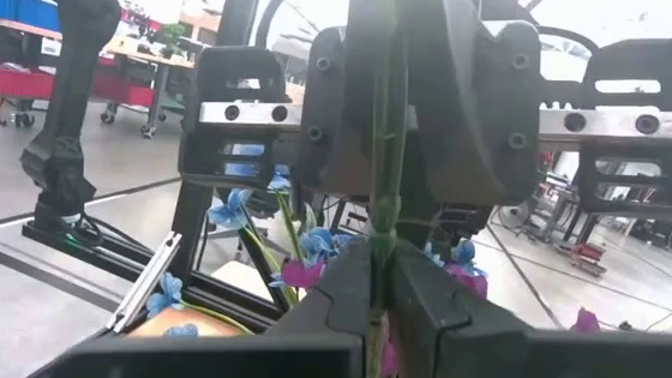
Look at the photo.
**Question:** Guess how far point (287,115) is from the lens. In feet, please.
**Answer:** about 0.5 ft

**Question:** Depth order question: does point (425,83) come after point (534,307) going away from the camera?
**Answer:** no

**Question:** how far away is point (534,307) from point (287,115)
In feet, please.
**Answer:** about 11.2 ft

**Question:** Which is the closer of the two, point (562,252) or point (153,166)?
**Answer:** point (153,166)

